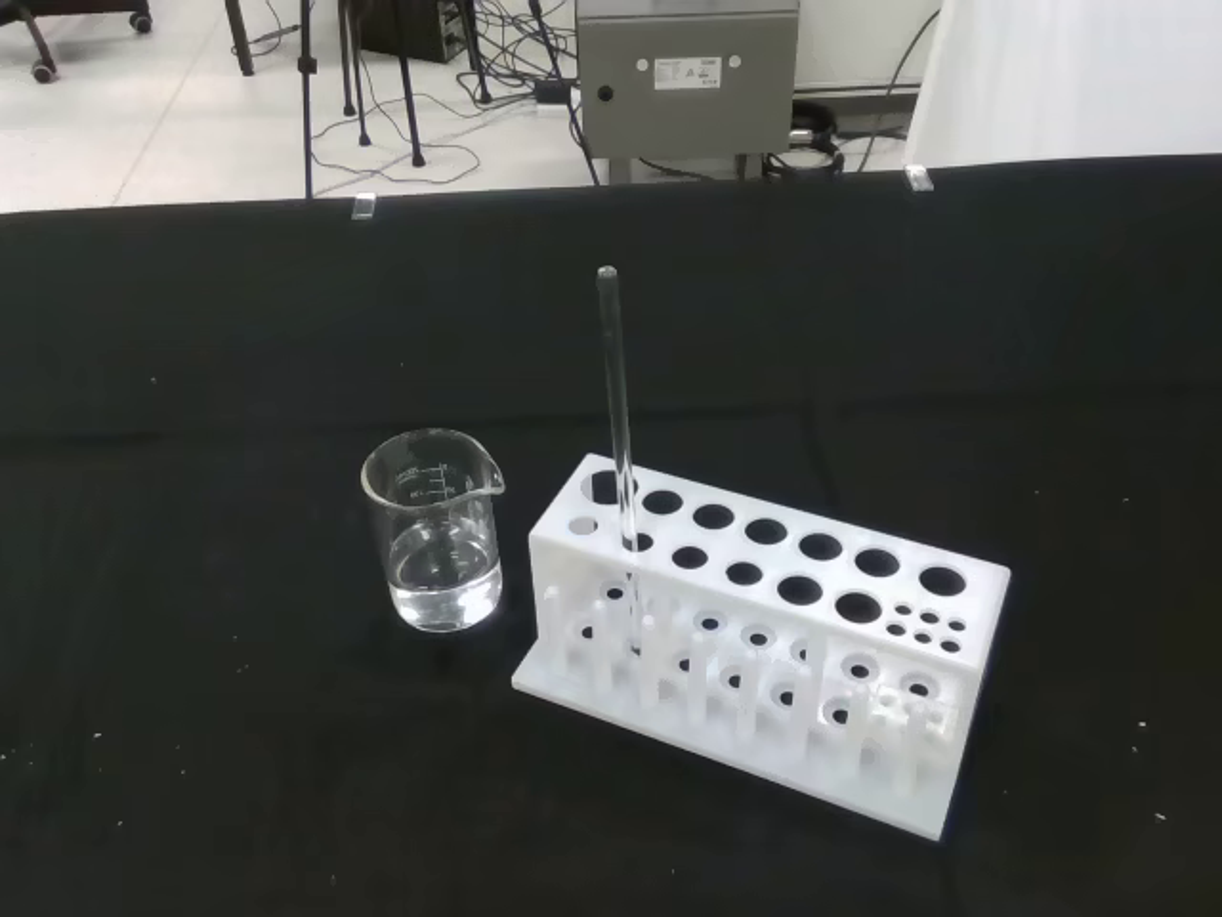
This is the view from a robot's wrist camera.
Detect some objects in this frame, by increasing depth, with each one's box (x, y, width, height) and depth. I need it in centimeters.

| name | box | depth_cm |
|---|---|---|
| glass stirring rod | [596, 266, 46, 384] | 48.2 |
| white test tube rack | [514, 457, 496, 382] | 55.2 |
| glass beaker | [361, 428, 143, 204] | 67.0 |
| gray metal box | [577, 0, 221, 159] | 238.4 |

